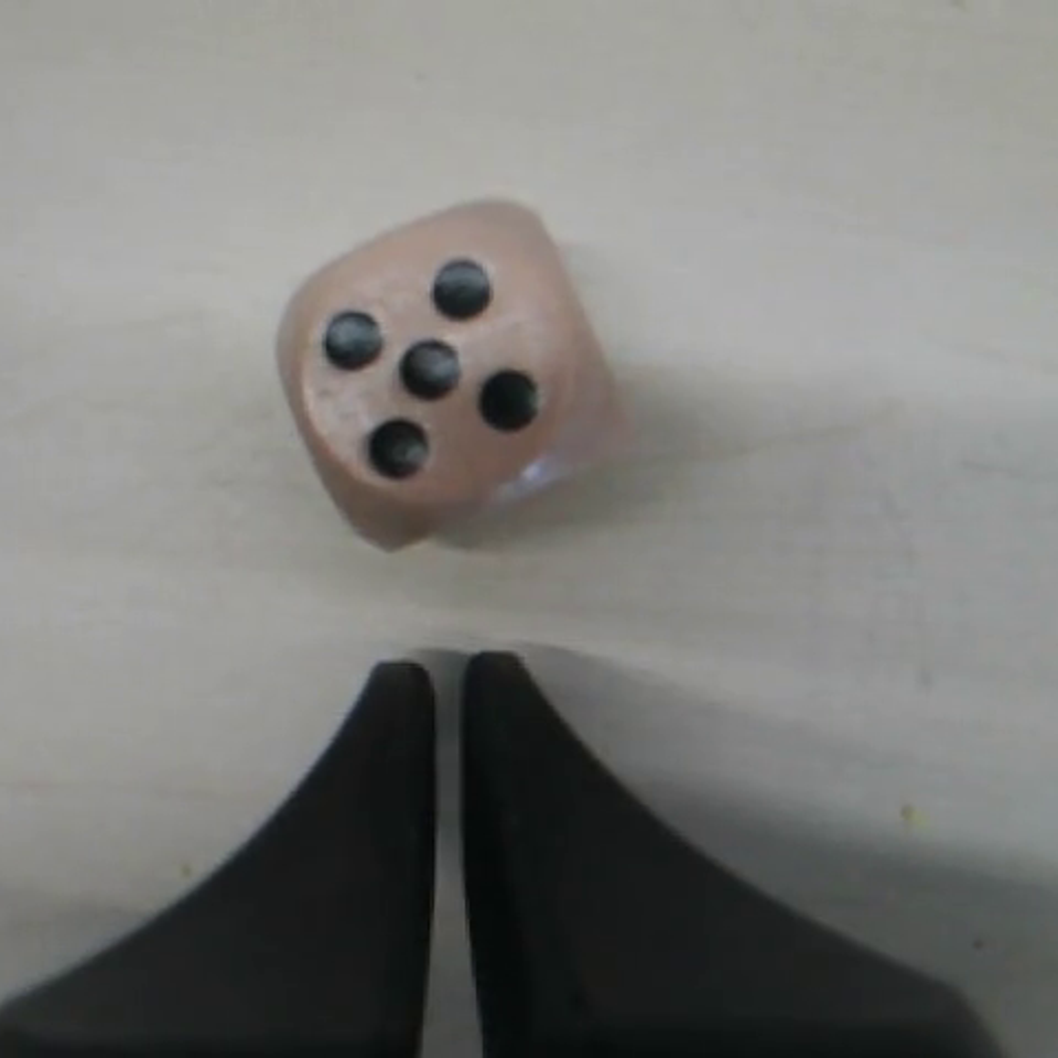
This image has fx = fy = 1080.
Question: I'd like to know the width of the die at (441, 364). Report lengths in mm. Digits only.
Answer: 29

